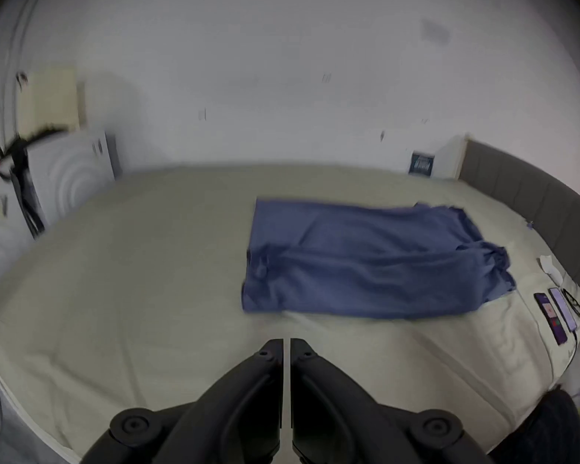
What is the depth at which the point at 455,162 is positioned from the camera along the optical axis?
108.0 cm

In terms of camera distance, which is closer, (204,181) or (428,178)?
(204,181)

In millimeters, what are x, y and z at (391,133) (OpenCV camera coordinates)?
(575, -572, 1039)

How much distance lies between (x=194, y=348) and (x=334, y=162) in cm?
111.7

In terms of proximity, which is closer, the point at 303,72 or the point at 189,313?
the point at 189,313

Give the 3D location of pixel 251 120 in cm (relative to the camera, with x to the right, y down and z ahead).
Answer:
(-19.8, -58.4, 99.1)

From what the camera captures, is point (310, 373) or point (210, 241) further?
point (210, 241)

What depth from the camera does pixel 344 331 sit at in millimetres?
234

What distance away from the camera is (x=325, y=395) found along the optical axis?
2.27 inches

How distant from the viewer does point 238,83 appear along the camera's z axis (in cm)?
88.7

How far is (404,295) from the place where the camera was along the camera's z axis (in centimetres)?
27.7

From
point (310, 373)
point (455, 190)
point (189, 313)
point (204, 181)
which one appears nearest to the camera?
point (310, 373)

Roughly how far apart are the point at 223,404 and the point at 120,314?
28.5 cm

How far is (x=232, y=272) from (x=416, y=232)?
413 millimetres

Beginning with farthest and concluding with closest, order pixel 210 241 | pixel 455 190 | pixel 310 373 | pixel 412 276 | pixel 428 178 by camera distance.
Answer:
pixel 428 178
pixel 455 190
pixel 210 241
pixel 412 276
pixel 310 373

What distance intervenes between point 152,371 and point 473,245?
0.678 m

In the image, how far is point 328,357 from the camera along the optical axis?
0.671ft

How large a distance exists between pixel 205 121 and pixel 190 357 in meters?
1.127

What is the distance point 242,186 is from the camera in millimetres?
657

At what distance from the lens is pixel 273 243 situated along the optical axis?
38.0 cm

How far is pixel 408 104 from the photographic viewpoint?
94.5 centimetres

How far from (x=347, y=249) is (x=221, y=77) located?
1.066 m

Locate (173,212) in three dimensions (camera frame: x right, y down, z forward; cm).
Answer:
(-30.0, -5.5, 48.8)
